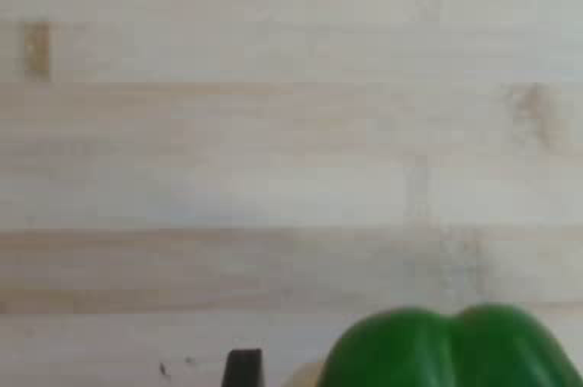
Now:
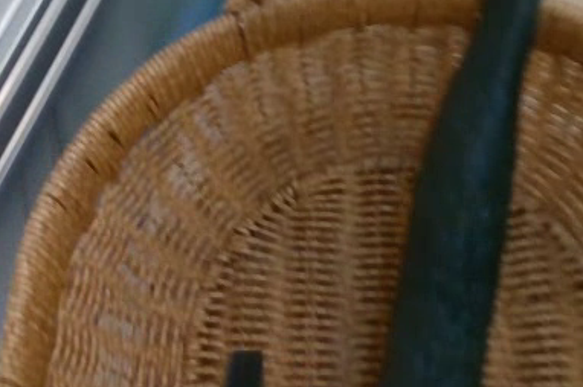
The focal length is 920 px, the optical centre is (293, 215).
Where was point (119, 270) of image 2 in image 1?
out of view
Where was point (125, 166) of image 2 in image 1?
out of view
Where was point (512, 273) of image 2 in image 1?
out of view
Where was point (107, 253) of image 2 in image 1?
out of view
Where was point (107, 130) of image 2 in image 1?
out of view
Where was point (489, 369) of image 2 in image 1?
out of view
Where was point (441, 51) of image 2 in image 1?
out of view
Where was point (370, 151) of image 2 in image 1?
out of view
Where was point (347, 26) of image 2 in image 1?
out of view
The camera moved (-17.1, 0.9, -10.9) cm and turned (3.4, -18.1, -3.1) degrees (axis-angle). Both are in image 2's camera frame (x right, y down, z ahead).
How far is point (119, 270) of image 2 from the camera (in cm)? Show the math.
In image 1: out of view, so can't triangulate
Depth by eye: about 36.7 cm
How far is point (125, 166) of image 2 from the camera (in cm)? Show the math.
In image 1: out of view, so can't triangulate
Depth by eye: about 36.8 cm
